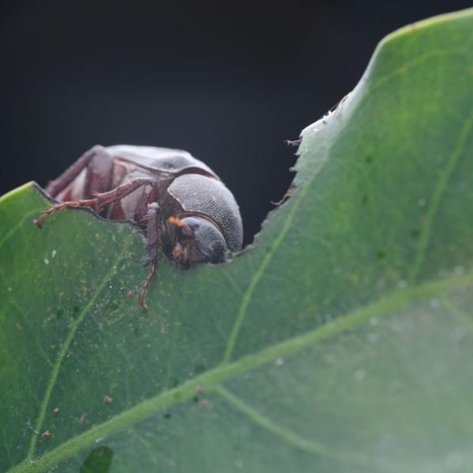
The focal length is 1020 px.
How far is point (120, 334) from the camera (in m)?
0.05
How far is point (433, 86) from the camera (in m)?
0.05
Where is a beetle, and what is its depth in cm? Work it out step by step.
Location: (155, 202)
Endpoints: (65, 170), (242, 233)
Apparent span = sqrt((242 - 65)**2 + (233 - 170)**2) = 188 px
True span ~ 1.4 cm
Depth = focal length * true span / apparent span = 1020 * 1.4 / 188 = 7.6 cm
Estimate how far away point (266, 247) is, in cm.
4.9
